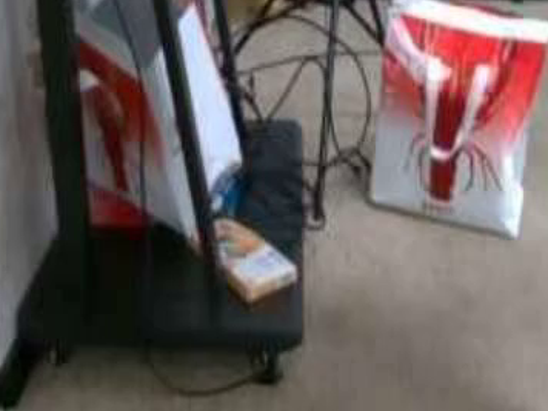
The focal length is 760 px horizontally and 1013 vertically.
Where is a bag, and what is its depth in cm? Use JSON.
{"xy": [461, 65], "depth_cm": 138.4}
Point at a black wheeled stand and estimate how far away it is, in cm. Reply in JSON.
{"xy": [133, 288], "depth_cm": 117.0}
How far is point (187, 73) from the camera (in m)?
1.044
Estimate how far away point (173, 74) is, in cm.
102.7
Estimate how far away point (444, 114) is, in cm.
140.7
